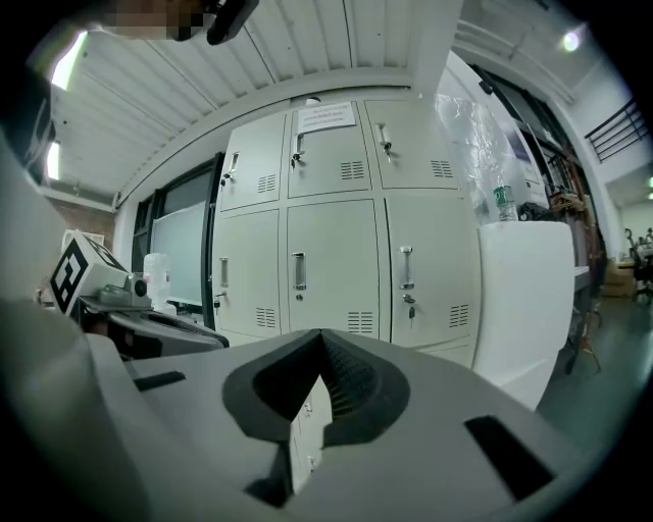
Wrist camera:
Query: Quick check: how far is the spot at pixel <224, 190> from the spot at pixel <223, 135>? In inches, please.
Result: 59.0 inches or so.
Query: Report the depth value at the spot at pixel <450, 265>. In inches, please.
Result: That's 14.3 inches.
Query: Which is at less depth: the spot at pixel <361, 183> or the spot at pixel <224, 190>?
Result: The spot at pixel <361, 183> sits closer.
Query: Is the spot at pixel <365, 236> nearer than 7.1 inches to the camera or not? (Y/N)
Result: N.
Query: Please report the distance between the lens and the spot at pixel <223, 135>. In inches, please.
Result: That's 50.0 inches.
